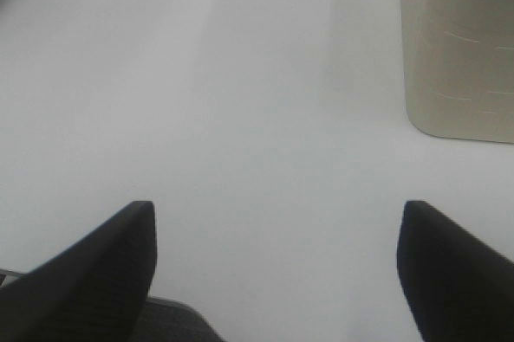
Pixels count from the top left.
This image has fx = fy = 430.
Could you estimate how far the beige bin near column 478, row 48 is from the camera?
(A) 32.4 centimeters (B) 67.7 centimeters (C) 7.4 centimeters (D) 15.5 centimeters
A
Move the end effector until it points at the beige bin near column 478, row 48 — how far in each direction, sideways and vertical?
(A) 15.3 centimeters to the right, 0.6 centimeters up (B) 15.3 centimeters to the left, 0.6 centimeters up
A
